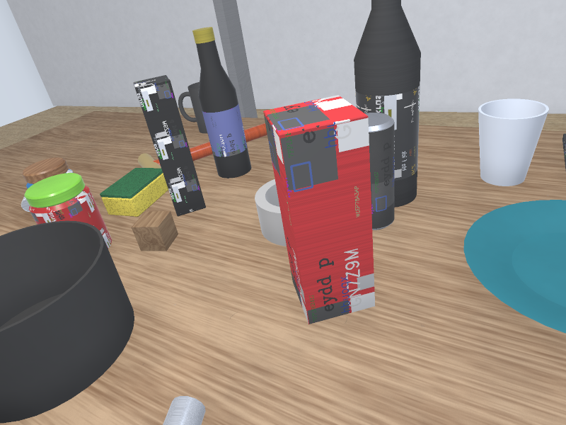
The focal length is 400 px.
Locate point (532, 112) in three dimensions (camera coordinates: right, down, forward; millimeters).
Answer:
(326, -131, 528)

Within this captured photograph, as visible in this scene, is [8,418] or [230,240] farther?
[230,240]

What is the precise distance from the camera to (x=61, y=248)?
448 mm

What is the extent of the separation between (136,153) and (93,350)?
583mm

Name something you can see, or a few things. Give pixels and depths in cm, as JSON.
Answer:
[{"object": "box", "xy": [170, 143], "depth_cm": 54.9}, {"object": "cup", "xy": [509, 139], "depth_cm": 50.1}, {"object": "sponge", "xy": [134, 192], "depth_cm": 60.6}]

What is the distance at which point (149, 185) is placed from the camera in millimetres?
636

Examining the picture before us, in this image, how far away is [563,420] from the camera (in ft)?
0.911

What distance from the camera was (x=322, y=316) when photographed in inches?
15.04

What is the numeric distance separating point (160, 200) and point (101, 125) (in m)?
0.575

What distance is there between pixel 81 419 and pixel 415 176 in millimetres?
450

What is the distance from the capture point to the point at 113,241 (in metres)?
0.566

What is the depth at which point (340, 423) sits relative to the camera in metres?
0.299

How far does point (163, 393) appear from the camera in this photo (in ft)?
1.124

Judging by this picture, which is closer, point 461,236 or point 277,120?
point 277,120

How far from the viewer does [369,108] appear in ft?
1.571

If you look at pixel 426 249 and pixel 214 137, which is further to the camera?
pixel 214 137

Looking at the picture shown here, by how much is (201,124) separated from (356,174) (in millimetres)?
653

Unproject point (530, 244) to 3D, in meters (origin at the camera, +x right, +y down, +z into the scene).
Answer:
(0.263, 0.034, 0.430)
